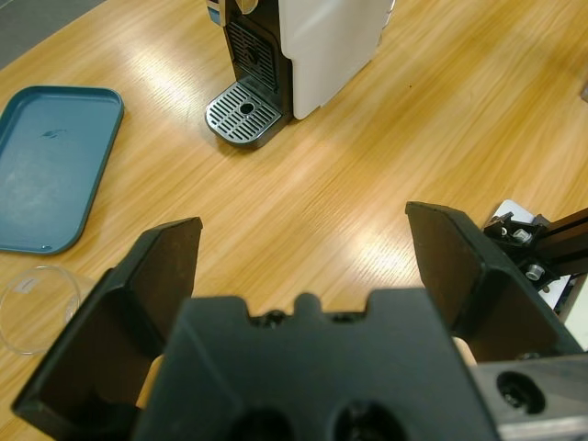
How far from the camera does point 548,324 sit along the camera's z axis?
0.194 feet

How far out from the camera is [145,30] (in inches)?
16.73

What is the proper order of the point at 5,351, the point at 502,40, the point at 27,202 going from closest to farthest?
the point at 5,351, the point at 27,202, the point at 502,40

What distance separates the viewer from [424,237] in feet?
0.346

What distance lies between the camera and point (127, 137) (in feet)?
1.200

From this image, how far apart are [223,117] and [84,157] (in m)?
0.190

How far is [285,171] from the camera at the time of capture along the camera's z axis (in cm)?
35.7

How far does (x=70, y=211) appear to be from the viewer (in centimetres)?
32.9

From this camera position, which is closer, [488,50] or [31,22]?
[488,50]

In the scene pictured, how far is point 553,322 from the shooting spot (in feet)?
0.194

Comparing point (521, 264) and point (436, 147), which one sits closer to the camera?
point (521, 264)

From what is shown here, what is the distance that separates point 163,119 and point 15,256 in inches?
9.64

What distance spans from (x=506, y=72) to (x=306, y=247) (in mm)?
428

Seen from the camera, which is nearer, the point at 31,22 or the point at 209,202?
the point at 209,202

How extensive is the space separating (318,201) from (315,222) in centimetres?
2.9

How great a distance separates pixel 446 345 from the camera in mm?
48

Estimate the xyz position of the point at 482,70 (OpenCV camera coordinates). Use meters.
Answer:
(0.285, -0.262, 0.420)

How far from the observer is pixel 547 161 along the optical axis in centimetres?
37.2

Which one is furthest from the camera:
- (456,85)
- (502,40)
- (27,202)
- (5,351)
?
(502,40)

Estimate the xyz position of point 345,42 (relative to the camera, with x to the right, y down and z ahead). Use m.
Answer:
(0.055, -0.235, 0.327)

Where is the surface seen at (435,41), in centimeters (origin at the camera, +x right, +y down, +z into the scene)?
(21.7, -31.7, 43.5)

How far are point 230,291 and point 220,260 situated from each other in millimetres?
38

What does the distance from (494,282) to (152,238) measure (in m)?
0.102
